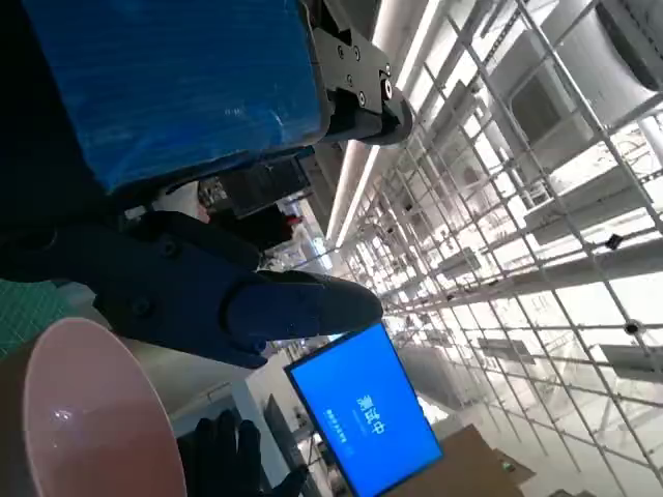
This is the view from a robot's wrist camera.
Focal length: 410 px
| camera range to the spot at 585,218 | 3.14 m |
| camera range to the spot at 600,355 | 3.72 m |
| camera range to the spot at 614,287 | 3.28 m |
